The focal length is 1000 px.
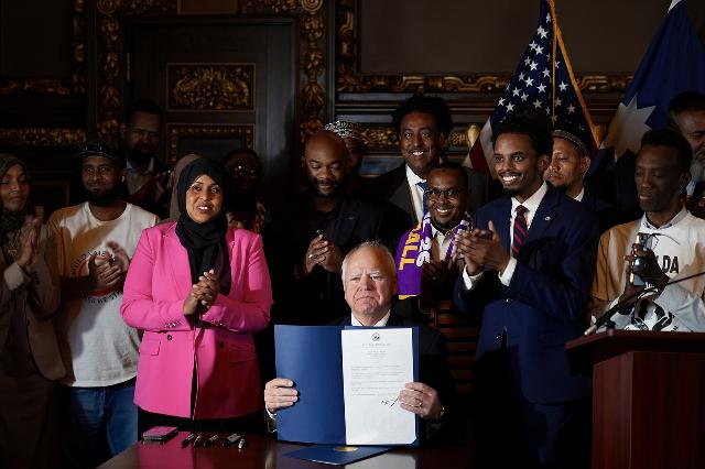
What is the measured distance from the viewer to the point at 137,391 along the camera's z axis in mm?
3986

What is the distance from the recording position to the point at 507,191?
3.94 meters

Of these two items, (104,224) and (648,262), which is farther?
(104,224)

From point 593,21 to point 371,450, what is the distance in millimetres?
4500

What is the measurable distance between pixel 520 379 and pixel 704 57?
2.48 metres

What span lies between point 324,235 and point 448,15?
9.33 ft

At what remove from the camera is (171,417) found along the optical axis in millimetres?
3895

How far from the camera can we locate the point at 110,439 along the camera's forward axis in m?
4.50

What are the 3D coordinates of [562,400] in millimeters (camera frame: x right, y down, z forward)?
(778, 615, 3717)

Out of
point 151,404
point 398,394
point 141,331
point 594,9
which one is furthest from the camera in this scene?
point 594,9

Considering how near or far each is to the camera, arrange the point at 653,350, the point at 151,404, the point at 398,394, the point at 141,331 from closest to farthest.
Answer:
the point at 653,350, the point at 398,394, the point at 151,404, the point at 141,331

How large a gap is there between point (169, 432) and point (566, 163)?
239 centimetres

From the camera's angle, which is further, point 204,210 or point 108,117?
point 108,117

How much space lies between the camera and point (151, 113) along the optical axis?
5559 millimetres

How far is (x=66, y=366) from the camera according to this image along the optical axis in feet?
14.9

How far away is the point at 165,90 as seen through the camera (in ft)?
23.0

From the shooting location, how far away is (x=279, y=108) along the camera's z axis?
6918mm

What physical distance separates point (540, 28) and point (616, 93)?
1234mm

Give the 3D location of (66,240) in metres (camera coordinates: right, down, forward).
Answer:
(-1.32, 0.03, 4.64)

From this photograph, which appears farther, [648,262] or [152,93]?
[152,93]

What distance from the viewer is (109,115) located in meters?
6.91

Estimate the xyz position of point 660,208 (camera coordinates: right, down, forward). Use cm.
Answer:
(117, -10, 381)

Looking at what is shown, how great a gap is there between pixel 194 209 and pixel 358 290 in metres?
0.97
